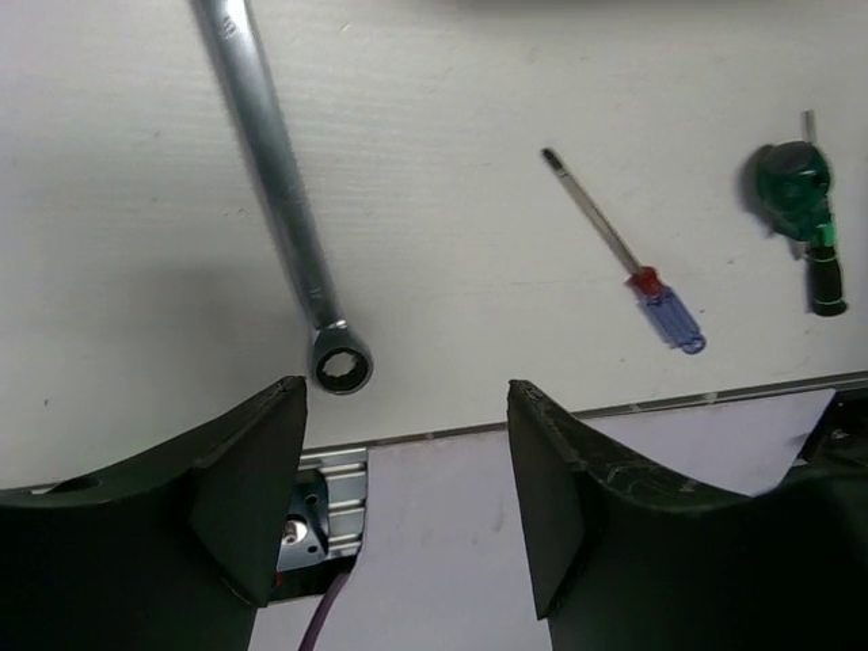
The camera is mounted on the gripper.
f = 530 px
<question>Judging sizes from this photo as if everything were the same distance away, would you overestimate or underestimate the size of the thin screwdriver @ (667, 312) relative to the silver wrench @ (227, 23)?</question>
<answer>underestimate</answer>
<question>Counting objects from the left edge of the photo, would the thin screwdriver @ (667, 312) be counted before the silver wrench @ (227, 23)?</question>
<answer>no</answer>
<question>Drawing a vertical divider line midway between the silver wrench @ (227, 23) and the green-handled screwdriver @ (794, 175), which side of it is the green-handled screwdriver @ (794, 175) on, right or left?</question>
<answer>right</answer>
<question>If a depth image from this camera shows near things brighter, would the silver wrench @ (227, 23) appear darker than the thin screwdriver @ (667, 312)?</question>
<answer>no</answer>
